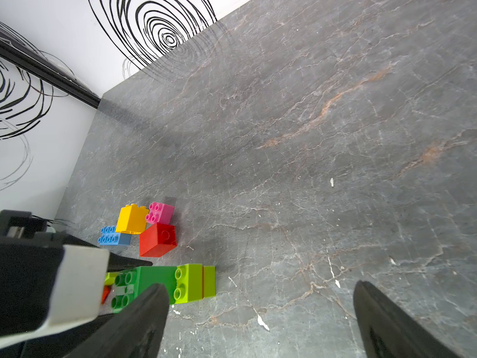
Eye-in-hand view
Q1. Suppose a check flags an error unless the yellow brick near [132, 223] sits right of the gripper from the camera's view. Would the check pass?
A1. no

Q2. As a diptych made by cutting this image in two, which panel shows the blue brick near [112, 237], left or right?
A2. left

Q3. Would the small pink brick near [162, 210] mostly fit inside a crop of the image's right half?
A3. no

